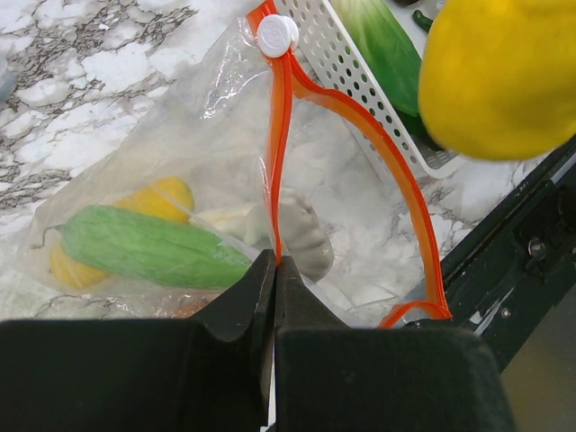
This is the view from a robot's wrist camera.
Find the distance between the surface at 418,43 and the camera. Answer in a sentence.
It's about 0.44 m away.
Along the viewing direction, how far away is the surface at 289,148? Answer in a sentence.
The depth is 0.37 m.
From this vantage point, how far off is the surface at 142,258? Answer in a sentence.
It's about 0.23 m away.
